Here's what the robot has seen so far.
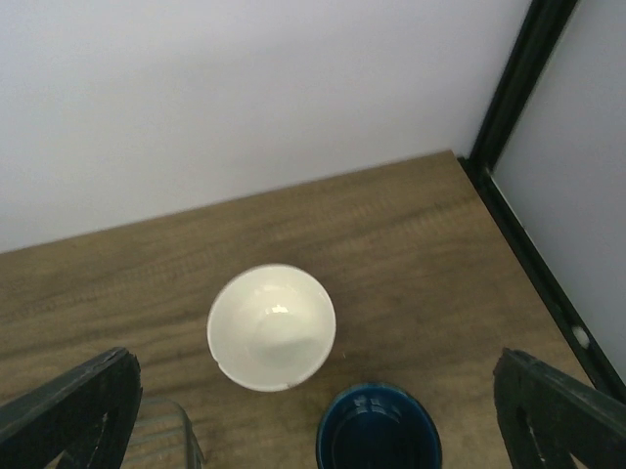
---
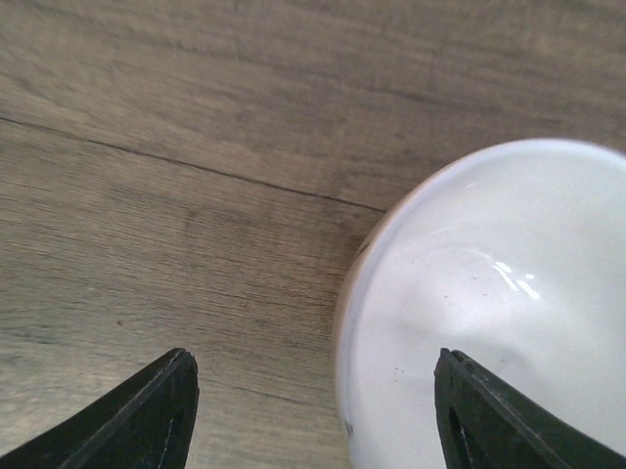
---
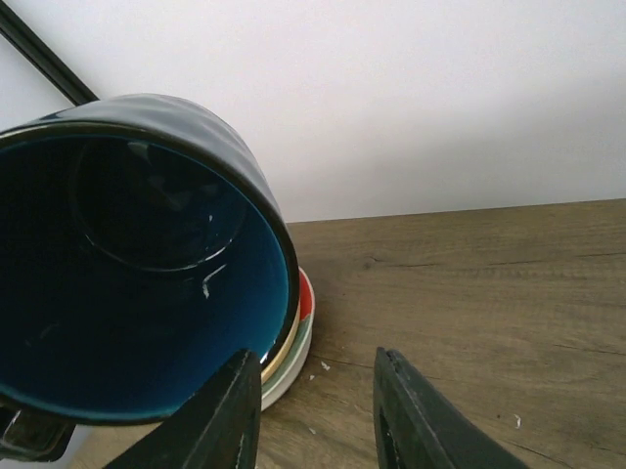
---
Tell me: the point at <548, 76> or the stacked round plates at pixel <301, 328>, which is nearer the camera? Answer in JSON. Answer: {"estimate": "point at <548, 76>"}
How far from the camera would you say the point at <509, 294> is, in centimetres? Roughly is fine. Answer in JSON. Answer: {"estimate_cm": 37}
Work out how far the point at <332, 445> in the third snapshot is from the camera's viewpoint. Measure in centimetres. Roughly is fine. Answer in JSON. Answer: {"estimate_cm": 37}
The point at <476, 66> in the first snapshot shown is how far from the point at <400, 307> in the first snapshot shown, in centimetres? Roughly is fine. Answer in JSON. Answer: {"estimate_cm": 28}
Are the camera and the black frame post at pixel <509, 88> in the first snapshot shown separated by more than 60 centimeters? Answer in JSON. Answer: {"estimate": false}
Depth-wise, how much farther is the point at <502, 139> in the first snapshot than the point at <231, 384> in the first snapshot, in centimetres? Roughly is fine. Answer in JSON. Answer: {"estimate_cm": 12}
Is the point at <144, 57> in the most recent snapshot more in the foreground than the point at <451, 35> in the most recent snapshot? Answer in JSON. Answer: {"estimate": false}
